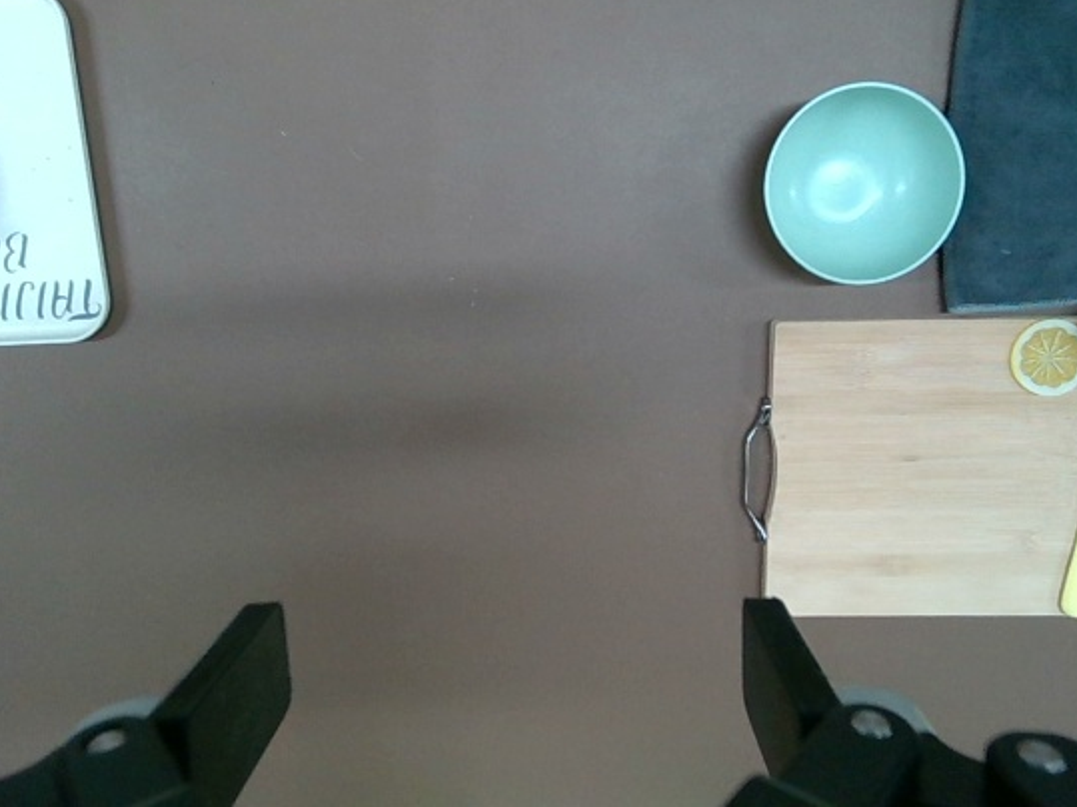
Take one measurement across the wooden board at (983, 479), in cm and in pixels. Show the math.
Physical size ≈ 23.4 cm
Edges: (983, 320), (983, 614)
Size in the image = 614 − 320 = 294 px
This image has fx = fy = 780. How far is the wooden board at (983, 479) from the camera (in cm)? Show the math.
Distance = focal length × physical size / size in the image = 780 × 23.4 / 294 = 62.1 cm
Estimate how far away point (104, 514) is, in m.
0.621
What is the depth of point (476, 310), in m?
0.586
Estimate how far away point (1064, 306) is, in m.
0.573
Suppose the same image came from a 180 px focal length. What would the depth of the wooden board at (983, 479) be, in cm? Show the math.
Distance = focal length × physical size / size in the image = 180 × 23.4 / 294 = 14.3 cm
